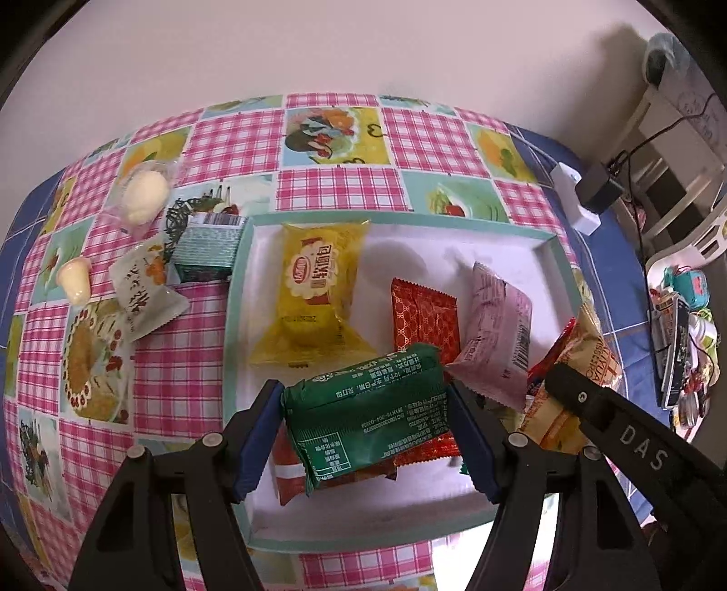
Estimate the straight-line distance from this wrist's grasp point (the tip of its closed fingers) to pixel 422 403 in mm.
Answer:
33

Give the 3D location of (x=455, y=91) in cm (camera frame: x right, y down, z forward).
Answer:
(14.4, -34.1, 31.2)

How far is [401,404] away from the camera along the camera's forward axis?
0.106 meters

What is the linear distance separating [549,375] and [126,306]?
0.297 meters

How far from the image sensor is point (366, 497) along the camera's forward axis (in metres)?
0.157

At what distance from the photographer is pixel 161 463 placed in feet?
0.193

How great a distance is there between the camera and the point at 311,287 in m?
0.152

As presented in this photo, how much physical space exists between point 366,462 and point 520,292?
164mm

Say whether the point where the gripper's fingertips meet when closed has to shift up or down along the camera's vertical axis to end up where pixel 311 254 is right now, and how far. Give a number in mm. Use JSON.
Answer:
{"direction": "up", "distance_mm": 70}

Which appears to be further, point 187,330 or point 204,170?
point 204,170

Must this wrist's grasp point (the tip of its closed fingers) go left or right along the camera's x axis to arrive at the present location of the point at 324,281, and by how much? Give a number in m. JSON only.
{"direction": "left", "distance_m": 0.021}

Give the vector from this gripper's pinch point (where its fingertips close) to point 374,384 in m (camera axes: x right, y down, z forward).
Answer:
(0.005, -0.007, -0.024)

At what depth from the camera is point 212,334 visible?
187mm

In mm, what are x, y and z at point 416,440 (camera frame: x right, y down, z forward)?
(23, 53, 106)

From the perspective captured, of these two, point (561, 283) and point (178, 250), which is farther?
point (561, 283)

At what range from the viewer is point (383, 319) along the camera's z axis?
0.203 metres

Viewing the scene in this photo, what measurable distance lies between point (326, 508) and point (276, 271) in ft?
0.578

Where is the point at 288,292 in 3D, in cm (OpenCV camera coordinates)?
(-4.2, -1.1, 15.4)

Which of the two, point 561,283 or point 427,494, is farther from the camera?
point 561,283

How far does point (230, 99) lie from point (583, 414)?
19.56 inches

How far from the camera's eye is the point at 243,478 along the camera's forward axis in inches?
2.43

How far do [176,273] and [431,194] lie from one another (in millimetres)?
247

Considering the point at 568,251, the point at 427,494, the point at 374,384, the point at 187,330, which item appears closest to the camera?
the point at 374,384

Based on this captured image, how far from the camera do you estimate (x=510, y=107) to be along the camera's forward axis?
1.093 feet

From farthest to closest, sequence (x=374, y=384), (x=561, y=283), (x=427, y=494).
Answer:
(x=561, y=283) → (x=427, y=494) → (x=374, y=384)

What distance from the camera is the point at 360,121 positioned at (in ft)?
0.937

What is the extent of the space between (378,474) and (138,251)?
0.258 meters
